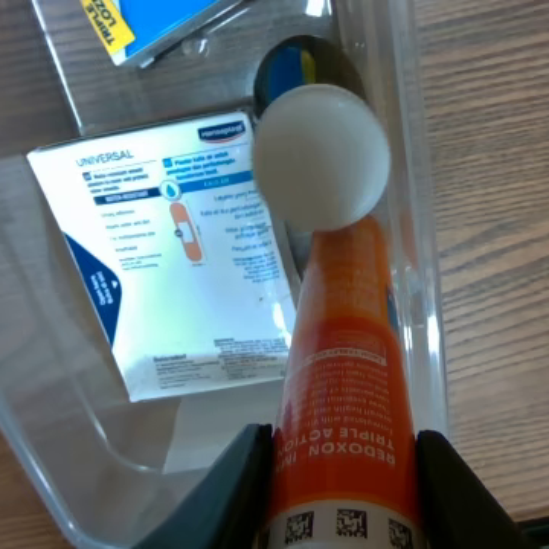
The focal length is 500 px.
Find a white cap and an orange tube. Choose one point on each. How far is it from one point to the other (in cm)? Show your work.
White cap: pixel (319, 142), depth ≈ 10.3 cm
Orange tube: pixel (343, 485), depth ≈ 7.0 cm
Gap across the image ≈ 5.8 cm
Depth gap = 10.3 - 7.0 = 3.3 cm
Straight-line distance = √(gap across the image² + depth gap²) = √(5.8² + 3.3²) = 6.7 cm
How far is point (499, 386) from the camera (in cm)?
27.3
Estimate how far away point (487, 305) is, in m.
0.252
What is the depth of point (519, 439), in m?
0.289
